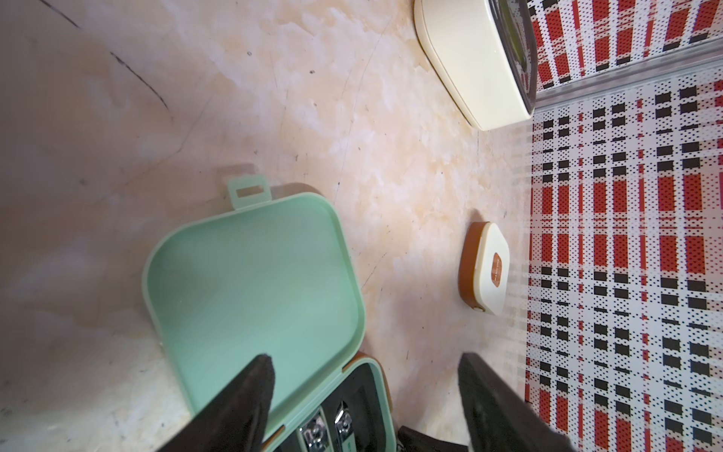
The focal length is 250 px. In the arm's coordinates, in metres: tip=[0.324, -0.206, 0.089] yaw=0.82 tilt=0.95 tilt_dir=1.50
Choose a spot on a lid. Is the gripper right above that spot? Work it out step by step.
Lid: at (252, 286)
Where the gripper would land: (272, 326)
Error right in the picture ≈ -0.012 m
Error up in the picture ≈ 0.022 m
Picture right, in the arm's axes = (cos(yaw), sin(yaw)) = (cos(0.82), sin(0.82)) = (0.682, 0.731)
Picture up, in the arm's axes = (-sin(yaw), cos(yaw)) = (-0.731, 0.682)
Move = error right × picture right + error up × picture up = -0.012 × (0.682, 0.731) + 0.022 × (-0.731, 0.682) = (-0.024, 0.006) m
Goal = tip + move = (0.324, -0.206) + (-0.024, 0.006) = (0.300, -0.200) m
Length of the move = √((-0.024)² + 0.006²) = 0.025 m
Lined up (within 0.02 m)? 0.025 ≥ 0.02, so no
